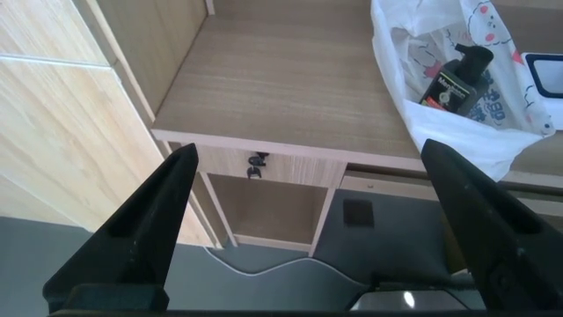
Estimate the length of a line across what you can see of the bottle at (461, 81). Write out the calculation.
Real span: about 6.4 cm
Opposite edges: (442, 68), (482, 95)
Apparent span = sqrt((482 - 442)^2 + (95 - 68)^2) = 48 px
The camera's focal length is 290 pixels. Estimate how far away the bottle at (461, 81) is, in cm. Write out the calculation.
Distance = focal length * real span / apparent span = 290 * 6.4 / 48 = 38.7 cm
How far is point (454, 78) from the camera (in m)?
0.387
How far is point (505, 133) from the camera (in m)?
0.343
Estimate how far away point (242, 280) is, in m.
0.992
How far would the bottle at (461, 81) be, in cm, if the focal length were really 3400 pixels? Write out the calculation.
Distance = focal length * real span / apparent span = 3400 * 6.4 / 48 = 453.3 cm
